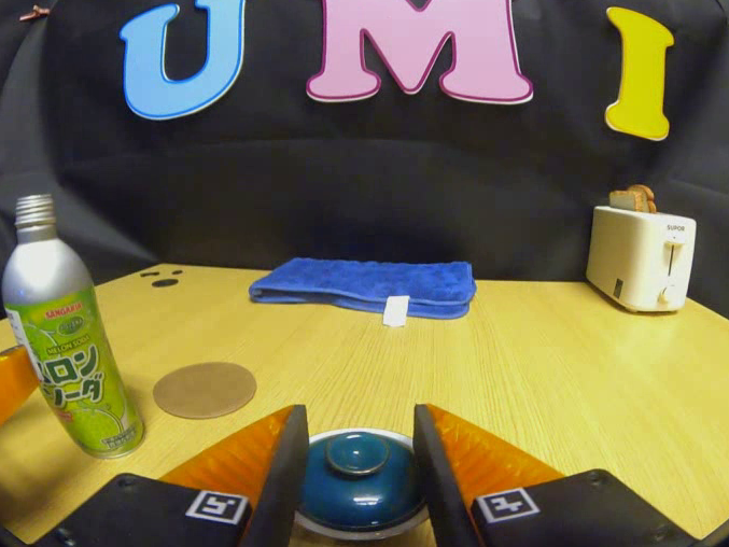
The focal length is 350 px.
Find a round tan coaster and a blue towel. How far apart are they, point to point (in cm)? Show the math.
Round tan coaster: pixel (201, 390), depth ~ 27.6 cm
Blue towel: pixel (345, 282), depth ~ 59.2 cm
Offset across the image ~ 15.4 cm
Depth offset = 59.2 - 27.6 = 31.6 cm
Total distance = sqrt(offset across the image**2 + depth offset**2) = sqrt(15.4**2 + 31.6**2) = 35.2 cm
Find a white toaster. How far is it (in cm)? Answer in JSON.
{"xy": [642, 242], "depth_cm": 38.1}
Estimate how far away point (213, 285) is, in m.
0.625
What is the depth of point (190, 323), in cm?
44.2
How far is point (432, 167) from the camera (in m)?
0.568
